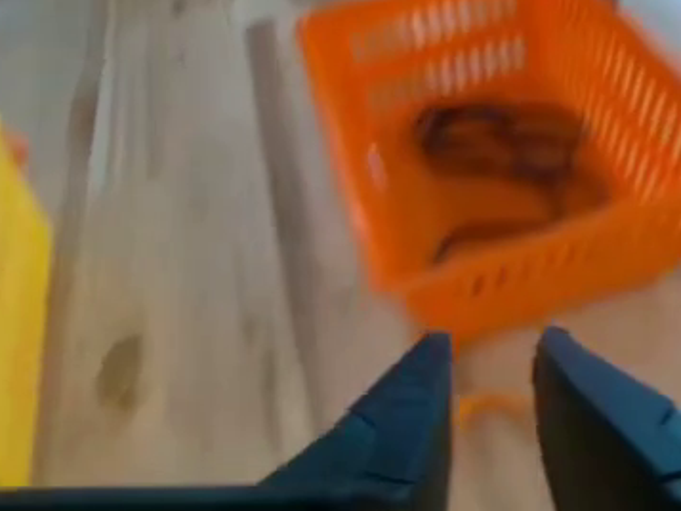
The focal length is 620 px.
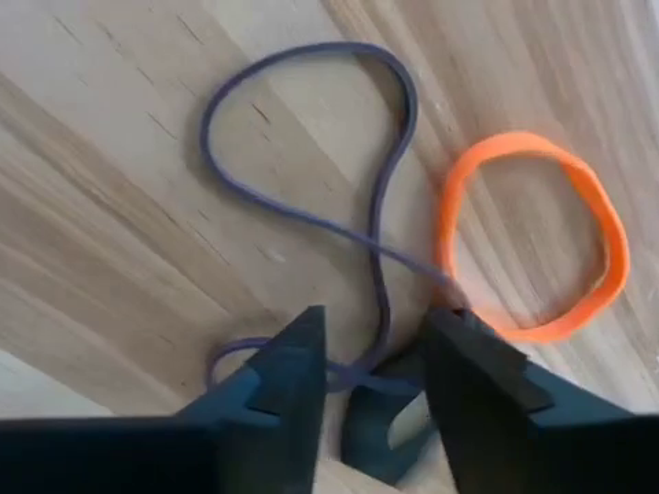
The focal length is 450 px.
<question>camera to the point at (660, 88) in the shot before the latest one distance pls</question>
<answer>about 18.6 centimeters</answer>
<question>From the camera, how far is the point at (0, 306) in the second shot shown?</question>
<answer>about 10.1 centimeters</answer>
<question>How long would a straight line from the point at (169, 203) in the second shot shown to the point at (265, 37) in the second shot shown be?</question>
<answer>about 4.0 centimeters</answer>
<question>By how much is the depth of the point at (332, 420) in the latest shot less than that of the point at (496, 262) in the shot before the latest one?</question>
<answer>2.1 centimeters</answer>
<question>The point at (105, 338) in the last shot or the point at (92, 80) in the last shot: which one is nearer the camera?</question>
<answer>the point at (92, 80) in the last shot</answer>
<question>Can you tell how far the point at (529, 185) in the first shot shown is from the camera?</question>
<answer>about 23.7 centimeters</answer>
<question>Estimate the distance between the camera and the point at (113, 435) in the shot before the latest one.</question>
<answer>about 22.5 centimeters</answer>
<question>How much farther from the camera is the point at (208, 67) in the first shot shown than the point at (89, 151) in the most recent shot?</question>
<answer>27.2 centimeters</answer>
